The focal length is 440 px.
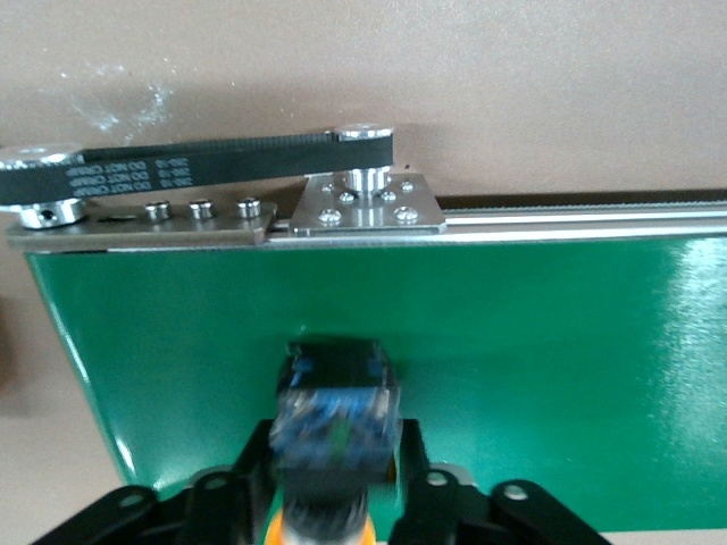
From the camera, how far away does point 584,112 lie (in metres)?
0.185

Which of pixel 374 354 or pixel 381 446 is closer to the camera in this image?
pixel 381 446

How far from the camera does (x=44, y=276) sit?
0.138 meters

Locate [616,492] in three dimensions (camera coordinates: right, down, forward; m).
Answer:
(0.107, 0.093, 0.188)

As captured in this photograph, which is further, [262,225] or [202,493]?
[262,225]

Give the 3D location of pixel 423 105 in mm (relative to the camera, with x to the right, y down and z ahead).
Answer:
(23, -71, 181)

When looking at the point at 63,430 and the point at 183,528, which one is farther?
the point at 63,430

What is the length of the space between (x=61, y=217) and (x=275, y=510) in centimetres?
13.0

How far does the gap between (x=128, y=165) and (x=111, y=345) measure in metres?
0.062

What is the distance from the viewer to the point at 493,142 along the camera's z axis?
19.0cm

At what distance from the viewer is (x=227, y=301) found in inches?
5.58

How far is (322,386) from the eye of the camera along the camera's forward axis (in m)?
0.126

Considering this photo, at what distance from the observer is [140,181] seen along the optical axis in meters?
0.133

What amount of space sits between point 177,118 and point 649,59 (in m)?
0.194

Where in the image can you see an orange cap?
[274, 530]

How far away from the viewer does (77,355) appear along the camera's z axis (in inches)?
6.03

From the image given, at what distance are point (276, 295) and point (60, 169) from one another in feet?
0.235

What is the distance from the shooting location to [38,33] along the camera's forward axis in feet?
0.543
